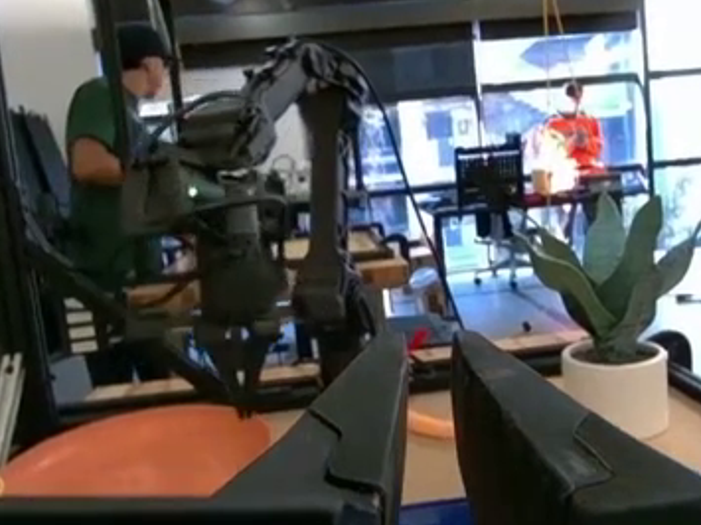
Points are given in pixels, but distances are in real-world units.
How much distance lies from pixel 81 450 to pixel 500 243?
4169 mm

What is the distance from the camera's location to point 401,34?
15.448 feet

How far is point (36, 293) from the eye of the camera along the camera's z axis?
757 mm

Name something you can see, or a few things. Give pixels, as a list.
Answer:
- person [95, 127]

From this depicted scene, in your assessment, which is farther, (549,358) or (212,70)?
(212,70)

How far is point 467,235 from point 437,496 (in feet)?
13.896

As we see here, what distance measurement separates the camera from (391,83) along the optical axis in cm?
473.9

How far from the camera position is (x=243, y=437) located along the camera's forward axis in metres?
0.657

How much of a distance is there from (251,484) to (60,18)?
4.834 m

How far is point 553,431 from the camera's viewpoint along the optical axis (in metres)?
0.071

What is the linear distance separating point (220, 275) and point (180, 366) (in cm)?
27.0

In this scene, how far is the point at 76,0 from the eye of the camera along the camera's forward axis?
4.233 metres

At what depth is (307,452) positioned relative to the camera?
0.067m

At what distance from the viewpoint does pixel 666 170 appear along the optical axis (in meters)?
4.744

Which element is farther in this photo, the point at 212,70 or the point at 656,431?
the point at 212,70

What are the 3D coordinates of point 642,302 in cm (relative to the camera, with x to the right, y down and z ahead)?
(25.9, 3.6, 56.1)

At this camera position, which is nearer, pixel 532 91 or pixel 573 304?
pixel 573 304

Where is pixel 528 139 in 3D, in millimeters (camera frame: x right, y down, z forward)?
(1316, -912, 4718)
